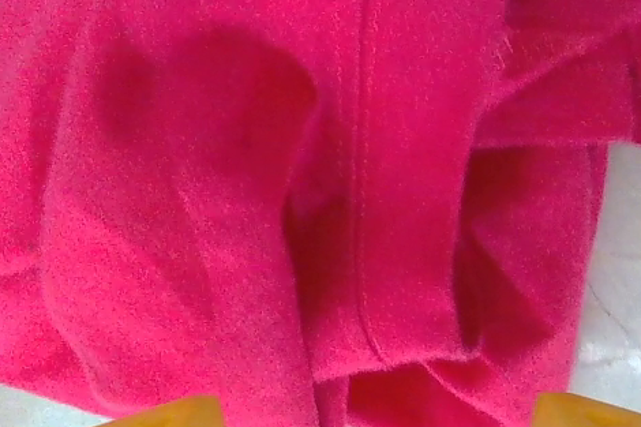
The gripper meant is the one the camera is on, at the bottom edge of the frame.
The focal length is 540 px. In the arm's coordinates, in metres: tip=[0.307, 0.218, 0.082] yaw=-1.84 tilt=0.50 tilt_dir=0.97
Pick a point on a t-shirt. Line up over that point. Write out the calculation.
T-shirt: at (347, 163)
Spot straight below the gripper: (439, 341)
Offset right in the picture ≈ -0.022 m
Offset up in the picture ≈ 0.039 m
Picture right, in the arm's axes = (cos(yaw), sin(yaw)) = (cos(-1.84), sin(-1.84)) = (-0.266, -0.964)
Picture up, in the arm's axes = (-sin(yaw), cos(yaw)) = (0.964, -0.266)
Move = offset right * picture right + offset up * picture up = -0.022 * (-0.266, -0.964) + 0.039 * (0.964, -0.266) = (0.043, 0.011) m
Goal = tip + move = (0.307, 0.218) + (0.043, 0.011) = (0.350, 0.229) m
Distance to move = sqrt(0.043^2 + 0.011^2) = 0.044 m
Lined up already (within 0.02 m)? 0.044 >= 0.02, so no
